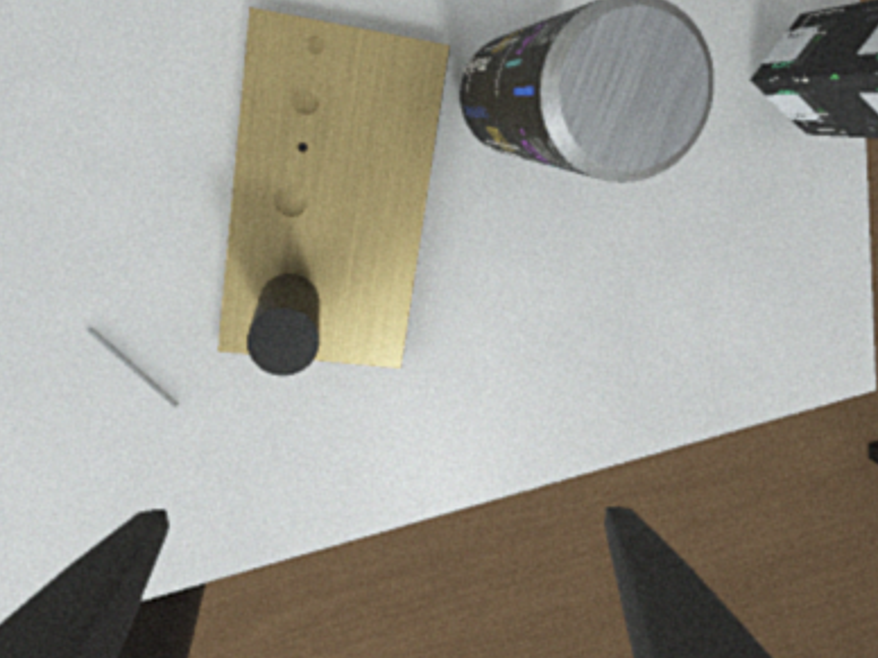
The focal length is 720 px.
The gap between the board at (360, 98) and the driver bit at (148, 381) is 3cm.
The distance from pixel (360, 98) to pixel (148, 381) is 16cm.
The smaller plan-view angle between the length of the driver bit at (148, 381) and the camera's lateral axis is 49°.
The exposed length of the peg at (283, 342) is 6cm.
